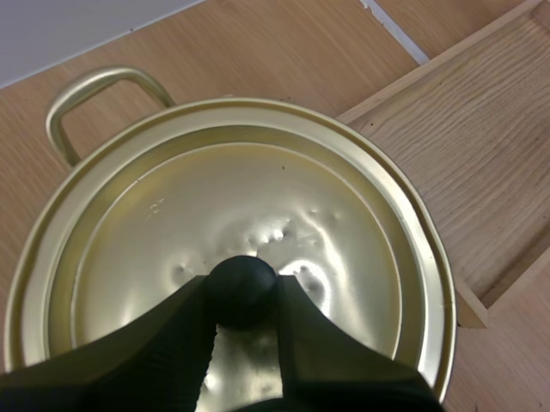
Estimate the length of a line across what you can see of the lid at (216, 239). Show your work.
Physical size ≈ 16.8 cm
Endpoints: (35, 227), (444, 255)
Size in the image = √((444 − 35)² + (255 − 227)²) = 410 px
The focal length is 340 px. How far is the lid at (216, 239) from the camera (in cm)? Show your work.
Distance = focal length × physical size ÷ size in the image = 340 × 16.8 ÷ 410 = 13.9 cm
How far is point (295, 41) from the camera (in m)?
0.27
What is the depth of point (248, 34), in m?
0.26
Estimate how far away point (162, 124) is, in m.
0.14
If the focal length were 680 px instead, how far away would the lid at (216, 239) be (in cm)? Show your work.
Distance = focal length × physical size ÷ size in the image = 680 × 16.8 ÷ 410 = 27.9 cm
